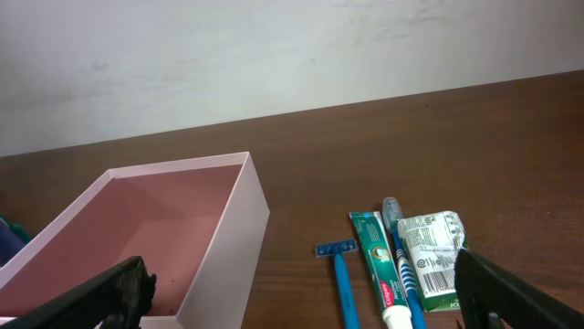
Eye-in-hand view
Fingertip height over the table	16.8 cm.
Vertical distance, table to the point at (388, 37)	11.6 cm.
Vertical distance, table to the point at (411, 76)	3.7 cm.
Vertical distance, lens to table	24.7 cm.
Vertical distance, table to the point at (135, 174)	8.3 cm.
